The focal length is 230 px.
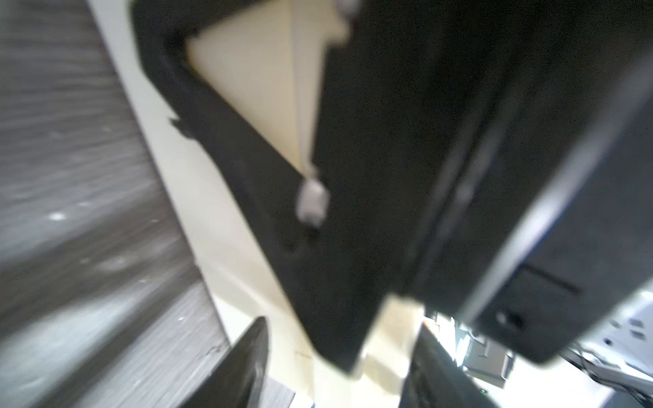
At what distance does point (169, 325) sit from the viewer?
0.093 m

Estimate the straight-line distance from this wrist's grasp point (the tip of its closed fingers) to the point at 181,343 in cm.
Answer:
6.7

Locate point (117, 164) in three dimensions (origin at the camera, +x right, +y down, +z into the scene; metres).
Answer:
(-0.066, -0.009, 0.070)

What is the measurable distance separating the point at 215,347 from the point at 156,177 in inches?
3.49

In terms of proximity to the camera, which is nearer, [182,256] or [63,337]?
[63,337]

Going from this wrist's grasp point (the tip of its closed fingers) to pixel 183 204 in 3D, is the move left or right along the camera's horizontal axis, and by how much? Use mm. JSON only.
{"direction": "left", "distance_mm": 57}

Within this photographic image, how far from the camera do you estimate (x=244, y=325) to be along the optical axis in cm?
11.4

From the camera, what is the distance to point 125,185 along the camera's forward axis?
0.073 metres

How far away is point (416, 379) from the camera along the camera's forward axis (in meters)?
0.079

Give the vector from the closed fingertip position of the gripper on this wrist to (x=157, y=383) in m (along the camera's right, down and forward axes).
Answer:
(-0.071, 0.021, -0.003)

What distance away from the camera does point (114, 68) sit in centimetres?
6.6

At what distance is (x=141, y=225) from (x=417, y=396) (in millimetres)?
111

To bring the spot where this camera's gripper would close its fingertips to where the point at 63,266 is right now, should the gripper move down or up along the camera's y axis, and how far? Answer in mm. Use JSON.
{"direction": "up", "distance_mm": 33}

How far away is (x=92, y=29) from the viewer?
6.1cm

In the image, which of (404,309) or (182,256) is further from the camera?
(182,256)

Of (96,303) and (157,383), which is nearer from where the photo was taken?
(96,303)

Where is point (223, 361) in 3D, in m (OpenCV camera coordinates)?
(-0.032, 0.046, 0.067)

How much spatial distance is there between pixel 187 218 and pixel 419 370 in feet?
0.327

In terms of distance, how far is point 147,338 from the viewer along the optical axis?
0.283 ft

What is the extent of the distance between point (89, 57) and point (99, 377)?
0.300ft

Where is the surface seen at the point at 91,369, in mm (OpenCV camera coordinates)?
(-76, 51, 72)

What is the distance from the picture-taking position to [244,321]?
0.368 feet

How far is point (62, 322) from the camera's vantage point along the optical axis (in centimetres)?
6.4

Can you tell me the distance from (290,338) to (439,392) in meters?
0.063

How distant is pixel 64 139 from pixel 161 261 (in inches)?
1.82
